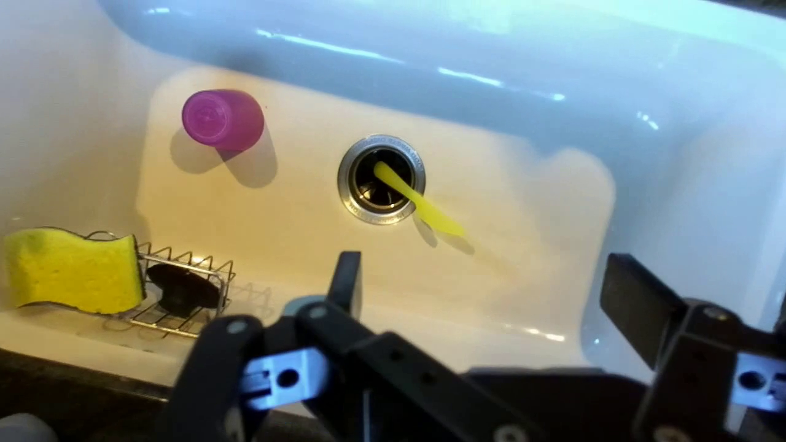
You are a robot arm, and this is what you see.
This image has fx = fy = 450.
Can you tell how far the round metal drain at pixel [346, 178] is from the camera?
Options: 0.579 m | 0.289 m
0.579 m
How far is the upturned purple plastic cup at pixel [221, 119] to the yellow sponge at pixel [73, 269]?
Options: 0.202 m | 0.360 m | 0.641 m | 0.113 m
0.202 m
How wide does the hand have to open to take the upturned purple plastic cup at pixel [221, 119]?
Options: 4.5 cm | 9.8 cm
9.8 cm
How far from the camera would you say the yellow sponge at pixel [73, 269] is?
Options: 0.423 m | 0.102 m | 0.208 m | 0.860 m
0.423 m
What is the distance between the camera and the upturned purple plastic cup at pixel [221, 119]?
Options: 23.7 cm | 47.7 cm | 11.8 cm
47.7 cm
